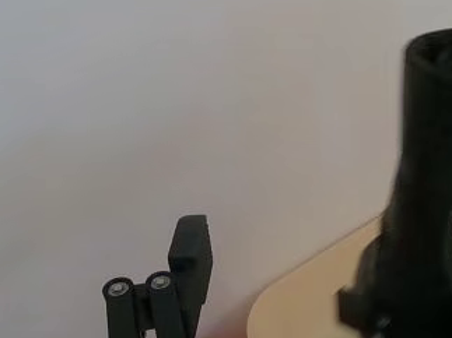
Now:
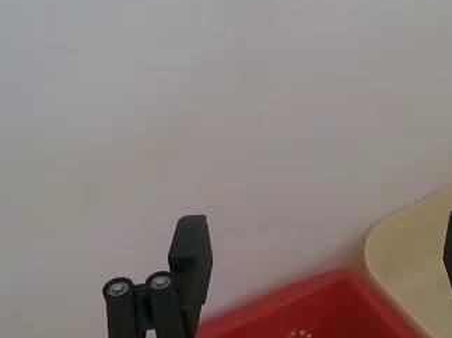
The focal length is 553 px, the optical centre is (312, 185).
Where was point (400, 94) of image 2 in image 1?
[268, 149]
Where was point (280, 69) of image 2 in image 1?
[107, 139]
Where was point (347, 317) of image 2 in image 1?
out of view
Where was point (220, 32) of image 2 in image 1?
[15, 107]
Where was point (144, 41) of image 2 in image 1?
out of view
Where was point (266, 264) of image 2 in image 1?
out of view
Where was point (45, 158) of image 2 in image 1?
out of view
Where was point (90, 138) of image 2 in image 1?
out of view
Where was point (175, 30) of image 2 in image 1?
out of view
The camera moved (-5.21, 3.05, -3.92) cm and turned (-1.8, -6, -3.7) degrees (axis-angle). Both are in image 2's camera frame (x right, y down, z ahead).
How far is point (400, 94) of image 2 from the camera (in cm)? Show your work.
Match in image 1: (268, 149)
Lens distortion: small
Without the rotation = (268, 149) rotated by (1.8, 6, 3.7) degrees = (329, 131)
Shift in x = 329 - 400 = -71 px
Pixels from centre = 329 - 312 = 17 px
Depth = (focal length · move right - pixels from centre · move ahead) / shift = (553 · (-5.21) - 17 · (-3.92)) / (-71) = (-2881.13 - (-66.64)) / (-71) = -2814.49 / (-71) = 39.6 cm
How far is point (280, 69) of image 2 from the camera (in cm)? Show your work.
Match in image 1: (107, 139)
Lens distortion: small
Without the rotation = (107, 139) rotated by (1.8, 6, 3.7) degrees = (174, 112)
Shift in x = 174 - 280 = -106 px
Pixels from centre = 174 - 312 = -138 px
Depth = (focal length · move right - pixels from centre · move ahead) / shift = (553 · (-5.21) - (-138) · (-3.92)) / (-106) = (-2881.13 - 540.96) / (-106) = -3422.09 / (-106) = 32.3 cm
